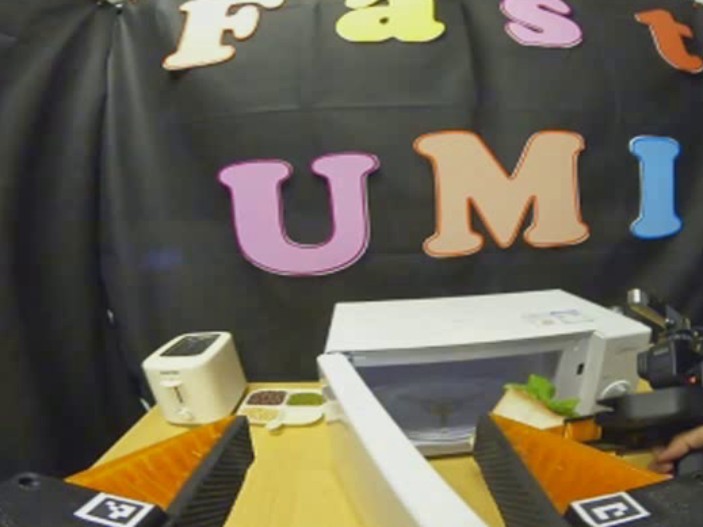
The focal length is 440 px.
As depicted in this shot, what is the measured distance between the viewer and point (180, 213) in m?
0.78

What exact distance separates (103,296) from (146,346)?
165 millimetres

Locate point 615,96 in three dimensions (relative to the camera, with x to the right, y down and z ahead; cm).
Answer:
(53.0, -38.6, 69.5)

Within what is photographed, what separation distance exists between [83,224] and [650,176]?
1.17 metres

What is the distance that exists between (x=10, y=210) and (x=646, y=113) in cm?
127.1

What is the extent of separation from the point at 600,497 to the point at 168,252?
32.97 inches

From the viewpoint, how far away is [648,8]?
0.63 m

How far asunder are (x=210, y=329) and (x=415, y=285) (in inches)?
16.38

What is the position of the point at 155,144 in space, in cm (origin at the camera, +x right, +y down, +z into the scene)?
(-38.2, -26.1, 74.8)

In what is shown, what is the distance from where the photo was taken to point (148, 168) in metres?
0.76

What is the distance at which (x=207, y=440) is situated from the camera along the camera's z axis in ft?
0.39

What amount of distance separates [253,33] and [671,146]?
0.87 meters

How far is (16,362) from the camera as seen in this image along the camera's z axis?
0.62 m

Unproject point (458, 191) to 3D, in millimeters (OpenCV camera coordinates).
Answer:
(191, -146, 745)

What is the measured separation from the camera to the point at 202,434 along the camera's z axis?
0.12m

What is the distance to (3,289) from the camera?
0.61 meters

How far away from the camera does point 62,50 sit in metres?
0.65

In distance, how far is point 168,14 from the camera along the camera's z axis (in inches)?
27.36
